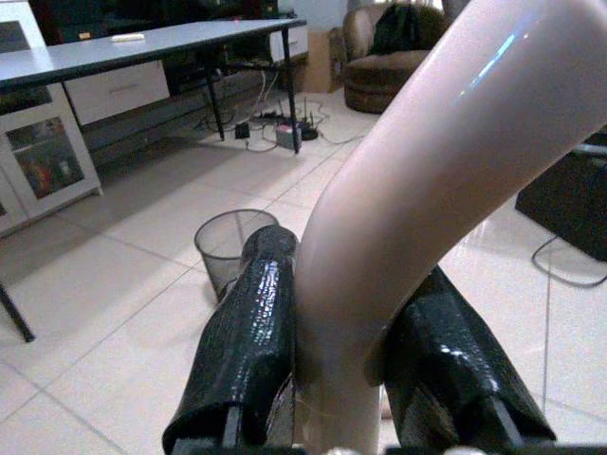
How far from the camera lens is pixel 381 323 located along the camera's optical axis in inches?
2.55

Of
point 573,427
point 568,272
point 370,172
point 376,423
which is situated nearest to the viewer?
point 370,172

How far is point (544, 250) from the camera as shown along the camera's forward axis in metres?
1.227

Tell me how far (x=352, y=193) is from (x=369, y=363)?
3.3cm

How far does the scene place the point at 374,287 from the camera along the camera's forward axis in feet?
0.199

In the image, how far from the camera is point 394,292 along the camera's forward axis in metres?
0.061

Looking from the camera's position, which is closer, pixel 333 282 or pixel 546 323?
pixel 333 282

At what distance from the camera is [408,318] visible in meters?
0.062

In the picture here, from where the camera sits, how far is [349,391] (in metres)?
0.074

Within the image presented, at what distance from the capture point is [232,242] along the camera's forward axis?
1.123 metres

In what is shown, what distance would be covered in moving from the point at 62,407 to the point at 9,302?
12.72 inches

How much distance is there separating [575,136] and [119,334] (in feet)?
3.835

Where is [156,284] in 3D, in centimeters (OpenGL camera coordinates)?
(-46.3, -19.6, -121.1)

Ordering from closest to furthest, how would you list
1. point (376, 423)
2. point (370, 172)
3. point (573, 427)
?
point (370, 172)
point (376, 423)
point (573, 427)

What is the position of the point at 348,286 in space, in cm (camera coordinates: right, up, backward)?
(0.7, -1.0, -6.1)

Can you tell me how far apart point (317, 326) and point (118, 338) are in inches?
44.55

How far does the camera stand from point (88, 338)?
104.3 centimetres

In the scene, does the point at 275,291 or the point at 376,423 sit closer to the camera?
the point at 275,291

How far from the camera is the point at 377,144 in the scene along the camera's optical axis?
60 mm

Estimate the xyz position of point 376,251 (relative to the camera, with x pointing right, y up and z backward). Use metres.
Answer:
(0.011, -0.004, -0.059)

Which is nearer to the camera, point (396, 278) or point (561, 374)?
point (396, 278)

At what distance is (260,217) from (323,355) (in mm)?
1018
